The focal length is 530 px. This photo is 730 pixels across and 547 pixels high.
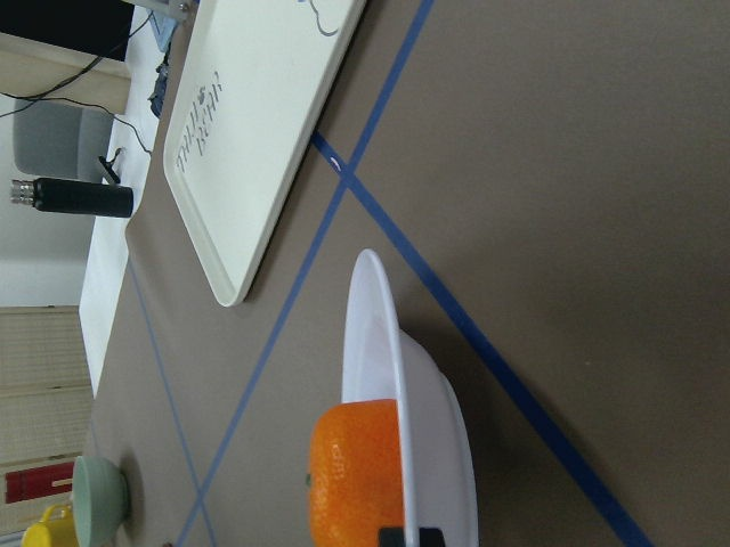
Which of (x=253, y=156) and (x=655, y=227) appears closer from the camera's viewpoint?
(x=655, y=227)

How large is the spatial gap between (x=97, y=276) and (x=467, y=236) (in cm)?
141.7

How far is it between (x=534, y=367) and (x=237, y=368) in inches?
12.56

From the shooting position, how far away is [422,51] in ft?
0.97

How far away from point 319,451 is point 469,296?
10.6cm

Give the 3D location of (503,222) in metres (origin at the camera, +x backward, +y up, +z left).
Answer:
(-0.251, 0.023, -0.065)

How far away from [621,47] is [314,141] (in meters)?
0.22

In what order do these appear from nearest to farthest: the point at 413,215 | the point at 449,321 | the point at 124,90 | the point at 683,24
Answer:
1. the point at 683,24
2. the point at 449,321
3. the point at 413,215
4. the point at 124,90

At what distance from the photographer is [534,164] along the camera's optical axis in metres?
0.24

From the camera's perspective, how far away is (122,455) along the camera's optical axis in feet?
2.64

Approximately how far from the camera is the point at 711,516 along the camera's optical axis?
180 millimetres

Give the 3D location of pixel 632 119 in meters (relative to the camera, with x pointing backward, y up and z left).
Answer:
(-0.204, 0.059, -0.103)

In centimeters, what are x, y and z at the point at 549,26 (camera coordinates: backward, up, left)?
(-23.4, 10.9, -8.1)

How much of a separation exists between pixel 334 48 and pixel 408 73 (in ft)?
0.22

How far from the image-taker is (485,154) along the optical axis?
261 mm

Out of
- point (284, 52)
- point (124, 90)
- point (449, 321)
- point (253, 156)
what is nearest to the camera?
point (449, 321)

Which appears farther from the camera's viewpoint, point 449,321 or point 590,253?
point 449,321

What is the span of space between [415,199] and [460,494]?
0.17 metres

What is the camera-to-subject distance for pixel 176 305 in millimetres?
620

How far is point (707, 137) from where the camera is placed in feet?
0.60

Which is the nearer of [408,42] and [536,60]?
[536,60]

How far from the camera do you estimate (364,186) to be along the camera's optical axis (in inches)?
13.27

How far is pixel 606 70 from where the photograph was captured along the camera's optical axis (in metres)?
0.21
